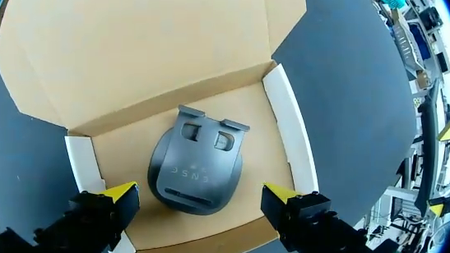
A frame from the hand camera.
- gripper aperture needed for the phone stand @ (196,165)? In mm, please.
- 82 mm.
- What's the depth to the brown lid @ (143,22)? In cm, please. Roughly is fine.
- 9 cm.
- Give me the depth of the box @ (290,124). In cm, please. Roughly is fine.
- 13 cm.
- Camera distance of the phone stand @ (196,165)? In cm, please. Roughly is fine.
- 13 cm.
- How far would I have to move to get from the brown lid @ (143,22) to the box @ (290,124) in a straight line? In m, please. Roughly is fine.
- 0.13 m.
